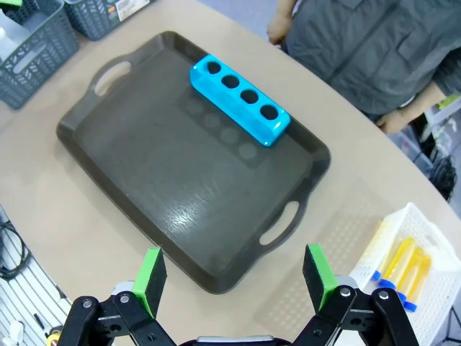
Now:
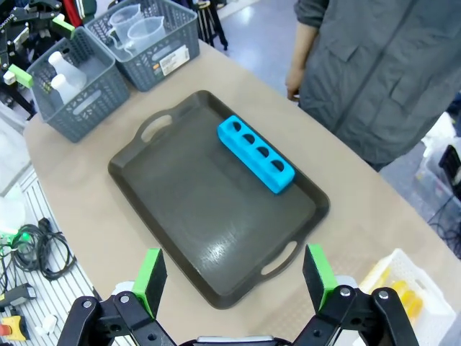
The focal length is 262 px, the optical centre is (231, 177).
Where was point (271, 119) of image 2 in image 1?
[251, 62]
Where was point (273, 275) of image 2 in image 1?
[276, 245]
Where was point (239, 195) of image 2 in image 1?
[222, 151]
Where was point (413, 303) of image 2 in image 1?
[422, 263]
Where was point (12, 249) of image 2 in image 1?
out of view
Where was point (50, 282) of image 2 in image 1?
[8, 282]
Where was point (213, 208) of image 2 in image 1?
[191, 169]
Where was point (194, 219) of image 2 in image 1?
[169, 184]
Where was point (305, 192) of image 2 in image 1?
[300, 143]
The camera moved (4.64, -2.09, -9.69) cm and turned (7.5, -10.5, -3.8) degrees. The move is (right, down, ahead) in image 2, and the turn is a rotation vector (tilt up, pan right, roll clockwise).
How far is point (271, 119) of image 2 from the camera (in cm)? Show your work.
Match in image 1: (251, 62)
Lens distortion: too large to triangulate
Estimated depth ≈ 56.7 cm
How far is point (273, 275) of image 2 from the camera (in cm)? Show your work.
Match in image 1: (276, 245)
Lens distortion: too large to triangulate
Estimated depth ≈ 41.3 cm
